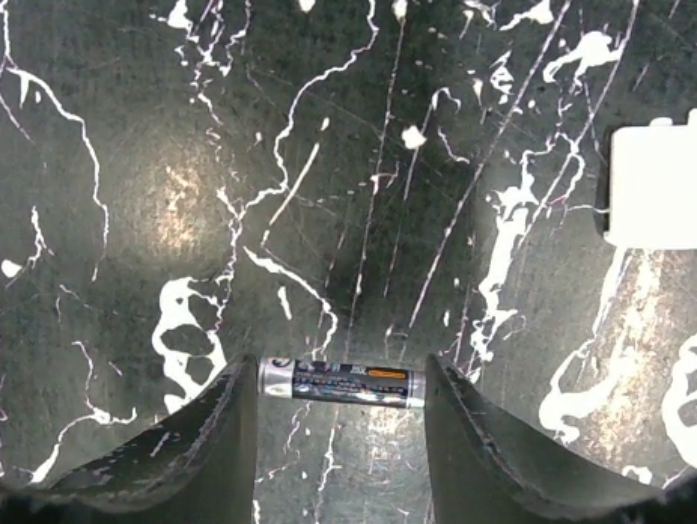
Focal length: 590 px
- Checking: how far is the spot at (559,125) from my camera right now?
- 175 mm
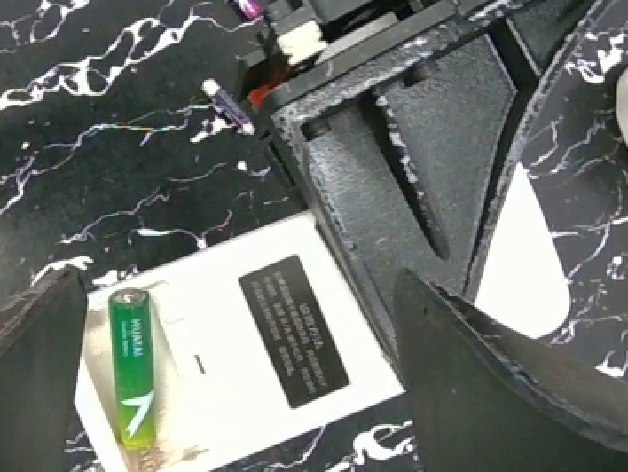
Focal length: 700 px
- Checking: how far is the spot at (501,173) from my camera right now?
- 175 mm
